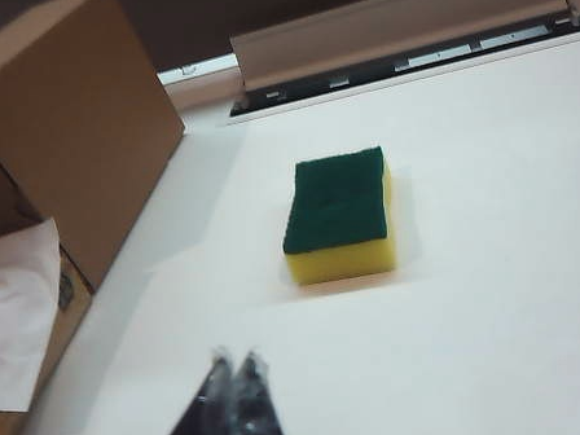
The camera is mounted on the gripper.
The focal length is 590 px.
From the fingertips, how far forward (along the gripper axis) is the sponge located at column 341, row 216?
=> 247 millimeters.
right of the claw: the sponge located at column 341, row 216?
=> Yes.
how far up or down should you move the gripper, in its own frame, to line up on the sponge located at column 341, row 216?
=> Down by 172 millimeters.
